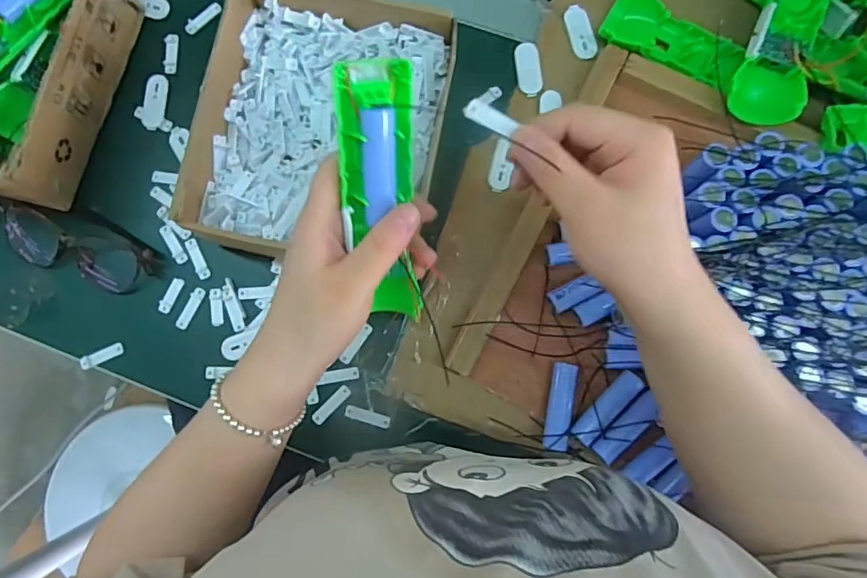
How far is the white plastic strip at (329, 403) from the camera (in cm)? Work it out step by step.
Edges: (313, 422), (348, 388)
Real span ≈ 4.0 cm
Apparent span = √((348 - 313)² + (422 - 388)²) = 49 px
Focal length ≈ 530 px
Depth = focal length · real span / apparent span = 530 · 4.0 / 49 = 43.3 cm
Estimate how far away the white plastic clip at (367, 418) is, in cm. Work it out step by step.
Edges: (344, 410), (389, 424)
Real span ≈ 3.8 cm
Apparent span = √((389 - 344)² + (424 - 410)²) = 47 px
Depth = focal length · real span / apparent span = 530 · 3.8 / 47 = 42.9 cm
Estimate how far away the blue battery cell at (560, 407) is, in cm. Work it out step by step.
Edges: (567, 363), (554, 450)
Real span ≈ 7.0 cm
Apparent span = √((567 - 554)² + (450 - 363)²) = 88 px
Depth = focal length · real span / apparent span = 530 · 7.0 / 88 = 42.2 cm
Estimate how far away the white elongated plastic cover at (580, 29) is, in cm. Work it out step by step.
Edges: (571, 5), (589, 59)
Real span ≈ 5.0 cm
Apparent span = √((589 - 571)² + (59 - 5)²) = 57 px
Depth = focal length · real span / apparent span = 530 · 5.0 / 57 = 46.5 cm
